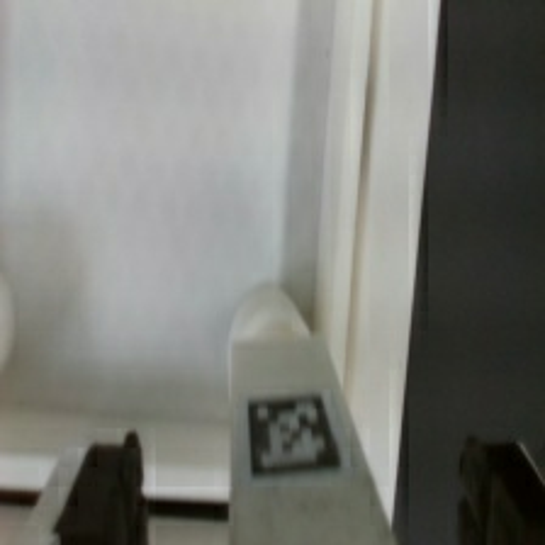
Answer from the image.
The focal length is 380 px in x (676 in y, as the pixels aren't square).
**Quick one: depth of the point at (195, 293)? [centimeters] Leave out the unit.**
15.5

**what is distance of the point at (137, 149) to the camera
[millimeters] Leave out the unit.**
148

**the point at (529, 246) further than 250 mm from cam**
No

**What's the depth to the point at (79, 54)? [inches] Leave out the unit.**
5.6

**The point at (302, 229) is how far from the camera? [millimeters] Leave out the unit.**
159

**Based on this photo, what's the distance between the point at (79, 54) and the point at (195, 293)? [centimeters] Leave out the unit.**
6.5

